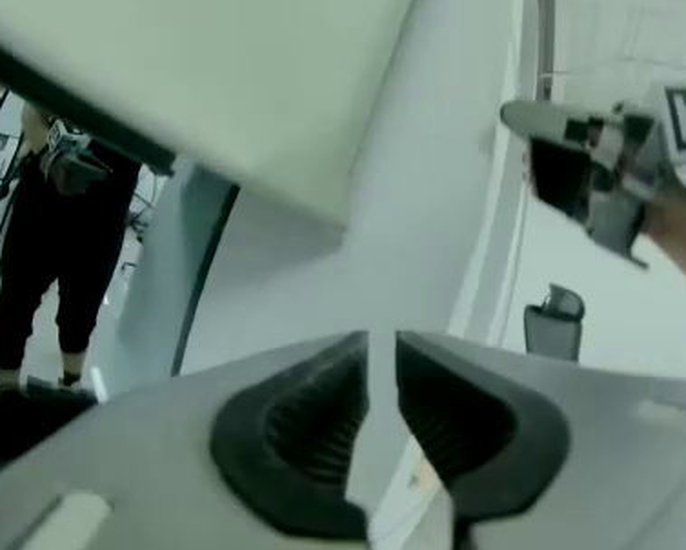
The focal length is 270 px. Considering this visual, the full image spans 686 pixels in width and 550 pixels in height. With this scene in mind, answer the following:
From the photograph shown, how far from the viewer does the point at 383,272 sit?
0.255 m

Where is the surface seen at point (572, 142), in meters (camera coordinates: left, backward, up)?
(-0.179, -0.153, 0.092)

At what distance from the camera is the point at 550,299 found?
113.2cm

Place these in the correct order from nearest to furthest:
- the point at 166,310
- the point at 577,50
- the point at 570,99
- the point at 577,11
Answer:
the point at 166,310 → the point at 577,11 → the point at 577,50 → the point at 570,99

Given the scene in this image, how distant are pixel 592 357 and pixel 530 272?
33.55 inches

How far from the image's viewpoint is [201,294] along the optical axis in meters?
0.404

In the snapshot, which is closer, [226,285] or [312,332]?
[312,332]

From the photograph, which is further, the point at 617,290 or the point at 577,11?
the point at 617,290

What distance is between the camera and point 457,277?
221 millimetres

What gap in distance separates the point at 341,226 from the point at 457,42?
10.38 inches

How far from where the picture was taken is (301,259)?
0.307m

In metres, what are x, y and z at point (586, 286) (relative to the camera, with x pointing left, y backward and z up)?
(-1.879, -1.730, -0.208)

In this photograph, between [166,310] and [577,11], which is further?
[577,11]

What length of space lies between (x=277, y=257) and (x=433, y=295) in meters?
0.185

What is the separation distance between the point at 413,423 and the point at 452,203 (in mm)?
184

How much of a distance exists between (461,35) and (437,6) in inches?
3.28

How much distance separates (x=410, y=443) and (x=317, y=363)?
0.190 meters

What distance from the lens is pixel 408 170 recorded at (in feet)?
0.824

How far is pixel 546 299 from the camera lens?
44.59 inches

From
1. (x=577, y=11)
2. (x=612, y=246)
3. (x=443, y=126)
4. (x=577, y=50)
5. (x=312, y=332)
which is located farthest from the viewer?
(x=577, y=50)

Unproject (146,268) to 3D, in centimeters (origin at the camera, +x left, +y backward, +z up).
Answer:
(40.8, -52.5, -0.6)

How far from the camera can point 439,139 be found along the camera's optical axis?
23.7 cm

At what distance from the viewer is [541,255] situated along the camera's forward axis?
6.320ft
